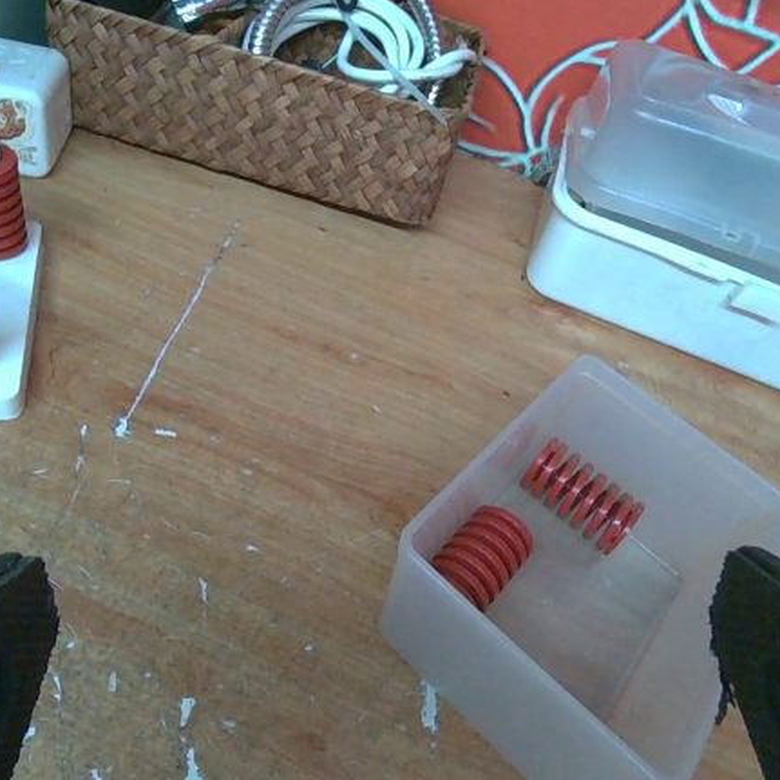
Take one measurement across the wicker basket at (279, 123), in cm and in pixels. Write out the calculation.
Physical size ≈ 25.1 cm
Opposite edges: (49, 35), (453, 149)
Size in pixels = √((453 - 49)² + (149 - 35)²) = 420 px
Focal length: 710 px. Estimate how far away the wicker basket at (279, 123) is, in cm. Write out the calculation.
Distance from the camera = focal length · physical size / size in pixels = 710 · 25.1 / 420 = 42.4 cm
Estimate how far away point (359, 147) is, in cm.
42.4
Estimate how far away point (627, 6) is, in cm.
51.0
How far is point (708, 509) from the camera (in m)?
0.313
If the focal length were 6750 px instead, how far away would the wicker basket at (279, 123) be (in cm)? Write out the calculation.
Distance from the camera = focal length · physical size / size in pixels = 6750 · 25.1 / 420 = 403.4 cm
